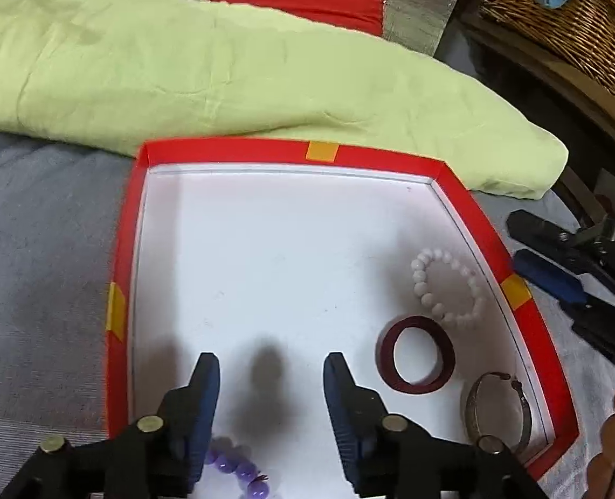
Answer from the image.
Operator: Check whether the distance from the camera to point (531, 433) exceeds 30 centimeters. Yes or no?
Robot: No
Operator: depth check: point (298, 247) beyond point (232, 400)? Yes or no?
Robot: Yes
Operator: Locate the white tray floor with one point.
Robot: (269, 258)
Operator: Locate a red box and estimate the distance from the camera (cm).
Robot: (533, 332), 19.7 centimeters
